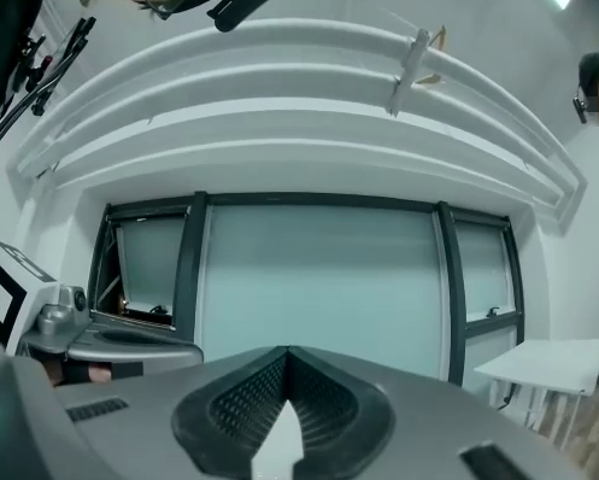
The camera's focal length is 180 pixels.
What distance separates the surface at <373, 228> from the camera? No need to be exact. 1.15 m.
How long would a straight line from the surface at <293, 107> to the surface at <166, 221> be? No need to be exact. 1.07 m.
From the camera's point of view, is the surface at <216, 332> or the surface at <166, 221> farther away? The surface at <166, 221>.
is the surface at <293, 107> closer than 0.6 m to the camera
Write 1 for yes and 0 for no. 0
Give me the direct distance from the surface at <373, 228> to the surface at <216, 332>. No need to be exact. 1.15 m.
